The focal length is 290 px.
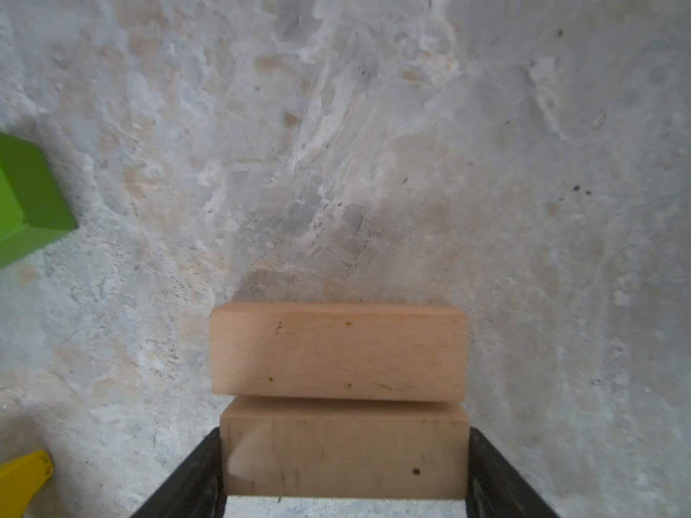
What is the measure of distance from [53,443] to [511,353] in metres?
0.168

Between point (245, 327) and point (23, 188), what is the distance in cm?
7.8

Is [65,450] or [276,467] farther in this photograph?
[65,450]

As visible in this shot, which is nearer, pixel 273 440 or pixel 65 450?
pixel 273 440

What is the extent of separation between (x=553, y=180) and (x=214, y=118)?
111 millimetres

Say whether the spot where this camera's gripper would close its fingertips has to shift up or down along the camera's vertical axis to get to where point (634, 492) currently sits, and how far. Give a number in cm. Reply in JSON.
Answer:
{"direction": "down", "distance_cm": 1.9}

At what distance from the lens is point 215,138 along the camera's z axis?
98 millimetres

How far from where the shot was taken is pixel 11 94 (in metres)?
0.100

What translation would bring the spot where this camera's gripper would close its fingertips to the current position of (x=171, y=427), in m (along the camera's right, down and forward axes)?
(-0.062, 0.001, 0.011)

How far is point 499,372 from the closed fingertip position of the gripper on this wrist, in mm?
57

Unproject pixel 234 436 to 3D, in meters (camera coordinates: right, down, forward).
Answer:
(-0.032, 0.048, 0.081)

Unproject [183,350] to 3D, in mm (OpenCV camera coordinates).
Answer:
(-57, 30, 101)

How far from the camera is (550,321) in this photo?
95 millimetres

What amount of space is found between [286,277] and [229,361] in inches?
1.18

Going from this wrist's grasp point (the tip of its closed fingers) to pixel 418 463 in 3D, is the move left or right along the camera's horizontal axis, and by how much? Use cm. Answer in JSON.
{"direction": "right", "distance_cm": 2.2}

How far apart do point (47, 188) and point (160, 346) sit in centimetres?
6.0

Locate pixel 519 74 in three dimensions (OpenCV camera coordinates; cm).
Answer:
(5.4, -5.3, 9.4)

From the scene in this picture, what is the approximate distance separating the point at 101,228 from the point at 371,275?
3.67 inches

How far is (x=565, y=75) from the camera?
9.3cm

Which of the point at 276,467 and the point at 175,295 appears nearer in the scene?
the point at 276,467

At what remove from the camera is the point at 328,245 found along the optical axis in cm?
9.8

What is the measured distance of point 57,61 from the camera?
0.099 metres

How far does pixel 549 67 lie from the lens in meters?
0.093

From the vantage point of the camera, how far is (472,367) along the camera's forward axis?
0.317 feet

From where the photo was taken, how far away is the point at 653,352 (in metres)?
0.094
